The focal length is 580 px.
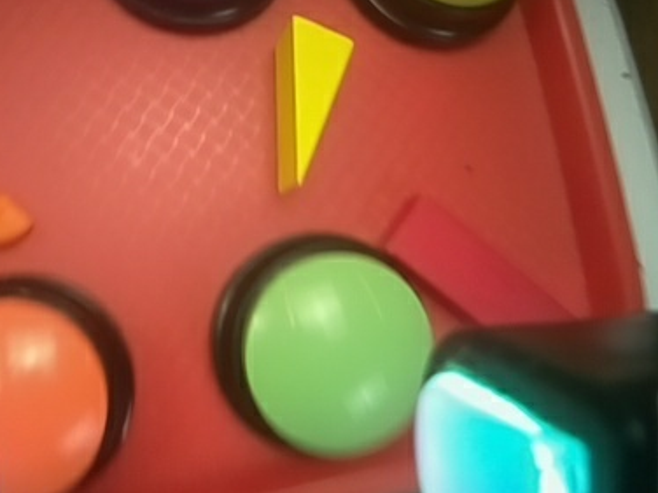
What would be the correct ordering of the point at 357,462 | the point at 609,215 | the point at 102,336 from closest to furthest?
the point at 102,336 → the point at 357,462 → the point at 609,215

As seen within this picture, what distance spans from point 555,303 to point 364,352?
9.8 cm

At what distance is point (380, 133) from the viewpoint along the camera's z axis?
26.0 centimetres

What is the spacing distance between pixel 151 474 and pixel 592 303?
21.0 centimetres

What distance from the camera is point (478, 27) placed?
26.3 centimetres

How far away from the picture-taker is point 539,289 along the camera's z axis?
26.6 centimetres

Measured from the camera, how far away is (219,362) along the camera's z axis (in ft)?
0.743

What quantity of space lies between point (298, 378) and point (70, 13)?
0.177 metres

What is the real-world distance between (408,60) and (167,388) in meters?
0.178

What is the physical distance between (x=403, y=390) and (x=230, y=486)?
79 mm

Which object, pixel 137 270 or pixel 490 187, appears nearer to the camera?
pixel 137 270

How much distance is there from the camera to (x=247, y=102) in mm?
244

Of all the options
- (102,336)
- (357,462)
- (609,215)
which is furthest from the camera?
(609,215)

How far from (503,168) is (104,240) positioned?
180 millimetres

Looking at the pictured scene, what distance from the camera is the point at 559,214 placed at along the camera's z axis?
286mm

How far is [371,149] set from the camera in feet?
0.848

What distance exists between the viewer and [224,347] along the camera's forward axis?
22.4cm

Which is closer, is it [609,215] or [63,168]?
[63,168]

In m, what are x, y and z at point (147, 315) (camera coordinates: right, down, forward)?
(-0.072, 0.028, 0.226)

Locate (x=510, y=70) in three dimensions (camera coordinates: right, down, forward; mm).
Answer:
(85, -82, 283)

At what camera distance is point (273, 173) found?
24.5 centimetres

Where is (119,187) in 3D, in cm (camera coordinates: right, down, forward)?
(-8.4, -2.4, 22.6)

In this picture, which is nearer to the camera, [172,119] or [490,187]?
[172,119]
